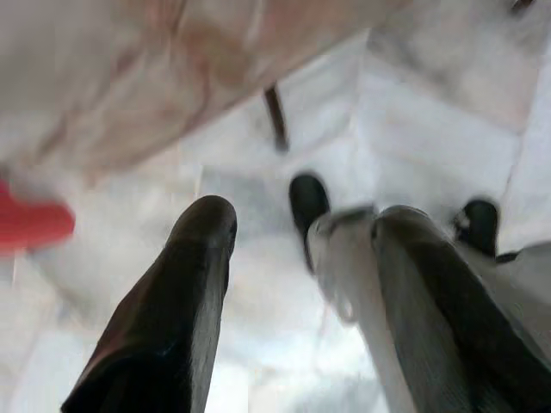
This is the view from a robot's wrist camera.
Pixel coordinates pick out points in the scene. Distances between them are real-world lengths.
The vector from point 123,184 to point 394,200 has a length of 49.7 cm.
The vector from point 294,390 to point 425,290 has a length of 69.6 cm.
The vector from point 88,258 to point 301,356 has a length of 44.6 cm.
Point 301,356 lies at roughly 66.6 cm from the camera.
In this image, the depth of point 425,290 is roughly 6.8 cm.
